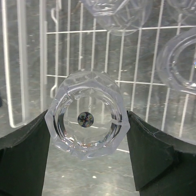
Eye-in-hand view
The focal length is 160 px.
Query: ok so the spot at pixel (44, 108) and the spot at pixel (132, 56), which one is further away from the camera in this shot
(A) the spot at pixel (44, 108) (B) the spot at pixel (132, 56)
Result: (A)
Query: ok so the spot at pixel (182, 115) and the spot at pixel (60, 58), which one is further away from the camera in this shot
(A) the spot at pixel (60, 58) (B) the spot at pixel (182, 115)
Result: (A)
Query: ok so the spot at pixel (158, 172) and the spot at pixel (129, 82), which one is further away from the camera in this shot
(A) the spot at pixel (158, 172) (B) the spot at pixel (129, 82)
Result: (B)
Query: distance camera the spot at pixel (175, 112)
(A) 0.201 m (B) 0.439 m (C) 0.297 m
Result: (C)
